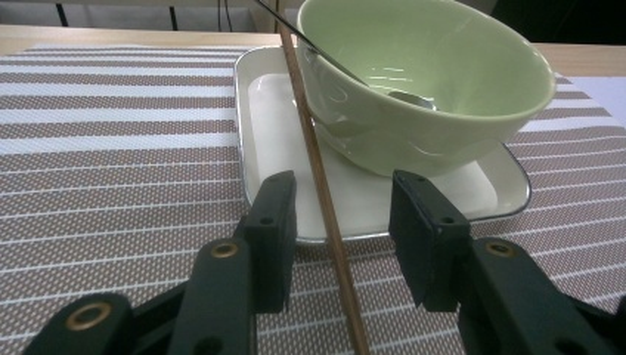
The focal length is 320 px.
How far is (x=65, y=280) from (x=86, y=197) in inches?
1.57

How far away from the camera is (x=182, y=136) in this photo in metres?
0.180

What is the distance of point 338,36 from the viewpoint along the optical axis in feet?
0.602

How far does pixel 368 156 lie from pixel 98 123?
150mm

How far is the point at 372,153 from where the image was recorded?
5.81 inches

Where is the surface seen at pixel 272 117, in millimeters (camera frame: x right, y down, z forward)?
(-24, -37, 198)

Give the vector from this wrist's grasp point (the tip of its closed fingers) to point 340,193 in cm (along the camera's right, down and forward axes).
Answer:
(0.4, 0.2, 5.3)

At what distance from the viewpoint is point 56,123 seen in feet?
0.569

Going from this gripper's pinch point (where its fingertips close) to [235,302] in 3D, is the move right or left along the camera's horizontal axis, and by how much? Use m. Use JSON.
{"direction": "left", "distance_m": 0.025}

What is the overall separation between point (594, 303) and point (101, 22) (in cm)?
189.4

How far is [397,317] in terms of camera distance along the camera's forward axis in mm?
133

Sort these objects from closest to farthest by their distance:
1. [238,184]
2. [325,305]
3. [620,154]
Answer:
1. [325,305]
2. [238,184]
3. [620,154]

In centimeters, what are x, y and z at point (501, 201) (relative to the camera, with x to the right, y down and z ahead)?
(10.4, 1.4, 17.5)

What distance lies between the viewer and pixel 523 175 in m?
0.172

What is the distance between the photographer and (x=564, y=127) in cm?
24.1

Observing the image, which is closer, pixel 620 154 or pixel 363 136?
pixel 363 136

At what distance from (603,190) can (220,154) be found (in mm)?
238

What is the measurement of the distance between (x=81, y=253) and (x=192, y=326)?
108 millimetres

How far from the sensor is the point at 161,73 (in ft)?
0.705

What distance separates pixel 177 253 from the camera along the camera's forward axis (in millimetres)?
136

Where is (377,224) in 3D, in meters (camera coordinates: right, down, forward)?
(0.032, 0.023, 0.158)

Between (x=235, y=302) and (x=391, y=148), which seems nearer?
(x=235, y=302)

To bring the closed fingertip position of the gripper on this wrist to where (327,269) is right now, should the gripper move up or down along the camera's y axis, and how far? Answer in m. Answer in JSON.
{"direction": "down", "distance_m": 0.034}

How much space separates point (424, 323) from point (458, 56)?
0.150 m

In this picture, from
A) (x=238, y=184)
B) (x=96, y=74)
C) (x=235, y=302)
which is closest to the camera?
(x=235, y=302)

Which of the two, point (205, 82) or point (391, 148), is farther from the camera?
point (205, 82)

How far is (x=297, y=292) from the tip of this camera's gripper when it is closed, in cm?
4.9
